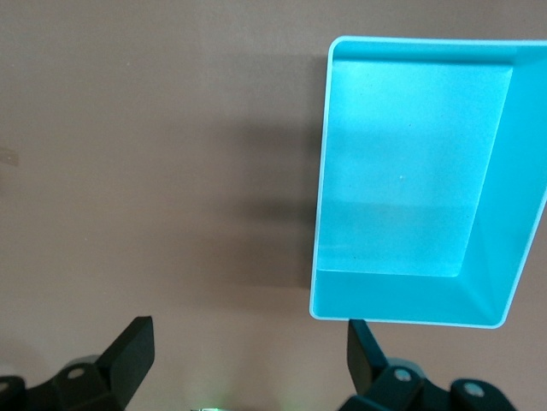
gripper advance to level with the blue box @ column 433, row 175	29.0 centimeters.
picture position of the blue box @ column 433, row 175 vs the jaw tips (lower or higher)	Higher.
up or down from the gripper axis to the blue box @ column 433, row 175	Up.
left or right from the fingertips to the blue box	Right.
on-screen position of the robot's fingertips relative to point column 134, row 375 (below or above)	Above.
